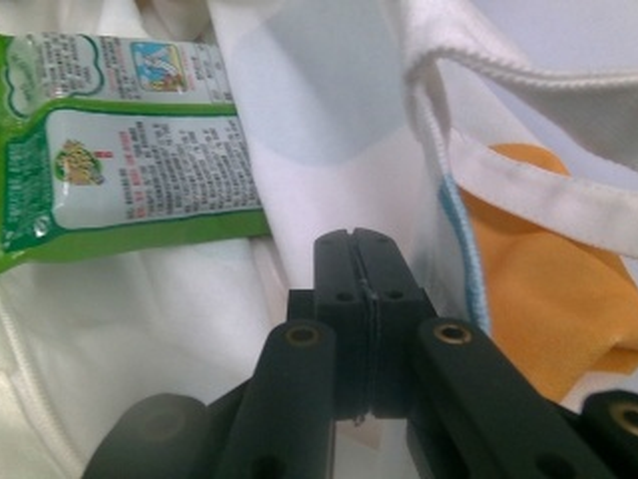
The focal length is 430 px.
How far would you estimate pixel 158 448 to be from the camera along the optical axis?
0.051 m

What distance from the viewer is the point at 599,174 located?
0.617 ft

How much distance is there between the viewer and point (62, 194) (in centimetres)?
13.7

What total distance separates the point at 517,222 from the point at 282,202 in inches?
3.41

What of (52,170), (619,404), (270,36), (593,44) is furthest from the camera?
(593,44)

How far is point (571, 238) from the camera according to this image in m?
0.147

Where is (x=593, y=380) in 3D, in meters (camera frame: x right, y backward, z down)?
(0.087, -0.139, 0.045)

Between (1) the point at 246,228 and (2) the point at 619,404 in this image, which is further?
(1) the point at 246,228

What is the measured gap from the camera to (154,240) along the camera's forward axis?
0.513 ft

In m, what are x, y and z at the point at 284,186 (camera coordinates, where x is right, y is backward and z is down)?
(-0.013, -0.163, -0.020)

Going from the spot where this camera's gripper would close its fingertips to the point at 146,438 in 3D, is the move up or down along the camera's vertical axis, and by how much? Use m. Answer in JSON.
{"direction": "down", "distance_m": 0.018}

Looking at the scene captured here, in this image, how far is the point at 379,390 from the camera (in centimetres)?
7.9

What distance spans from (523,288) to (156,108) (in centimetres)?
15.1

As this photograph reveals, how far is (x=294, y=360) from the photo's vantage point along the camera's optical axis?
0.066 metres

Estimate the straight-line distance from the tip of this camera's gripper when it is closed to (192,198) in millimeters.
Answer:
71

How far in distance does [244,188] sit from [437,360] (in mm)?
117

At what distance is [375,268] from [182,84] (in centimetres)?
13.8

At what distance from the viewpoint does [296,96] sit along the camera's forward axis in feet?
0.569

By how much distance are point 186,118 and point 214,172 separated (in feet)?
0.099

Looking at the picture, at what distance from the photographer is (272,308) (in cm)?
16.6

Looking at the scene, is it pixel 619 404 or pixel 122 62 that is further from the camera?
pixel 122 62

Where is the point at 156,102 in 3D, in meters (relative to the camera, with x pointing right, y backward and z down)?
(-0.066, -0.173, -0.055)

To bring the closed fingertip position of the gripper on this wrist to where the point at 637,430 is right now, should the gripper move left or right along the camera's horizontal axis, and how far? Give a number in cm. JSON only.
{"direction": "right", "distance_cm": 3.3}

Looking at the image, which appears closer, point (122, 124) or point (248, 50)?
point (122, 124)

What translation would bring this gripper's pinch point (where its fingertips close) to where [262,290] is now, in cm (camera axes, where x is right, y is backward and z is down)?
(-2.9, -5.5, 1.3)

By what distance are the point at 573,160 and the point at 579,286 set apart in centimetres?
8.2

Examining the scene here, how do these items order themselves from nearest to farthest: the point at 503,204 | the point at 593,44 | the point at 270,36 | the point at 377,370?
the point at 377,370 → the point at 503,204 → the point at 270,36 → the point at 593,44
